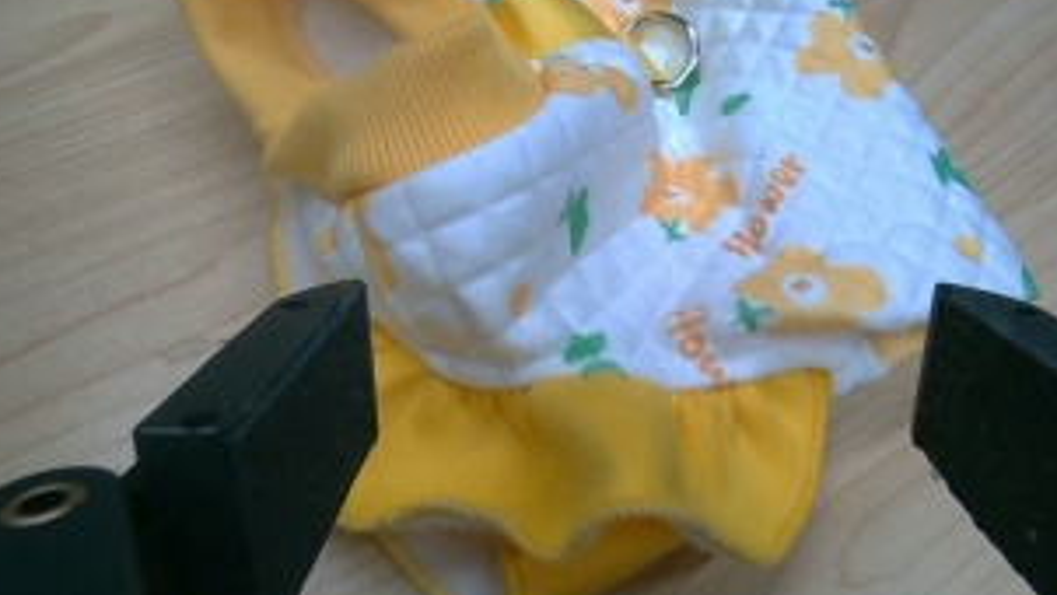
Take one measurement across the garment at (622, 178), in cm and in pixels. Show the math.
Real size ≈ 15.1 cm
Edge pixels: (277, 288), (901, 91)
Size in pixels = √((901 − 277)² + (288 − 91)²) = 654 px
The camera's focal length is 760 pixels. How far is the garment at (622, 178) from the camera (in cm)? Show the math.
Distance from the camera = focal length × real size ÷ size in pixels = 760 × 15.1 ÷ 654 = 17.5 cm
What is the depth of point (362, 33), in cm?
18.2
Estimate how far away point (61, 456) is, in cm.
14.6
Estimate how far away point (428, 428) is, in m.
0.143
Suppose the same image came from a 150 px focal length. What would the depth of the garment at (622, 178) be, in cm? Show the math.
Distance from the camera = focal length × real size ÷ size in pixels = 150 × 15.1 ÷ 654 = 3.5 cm
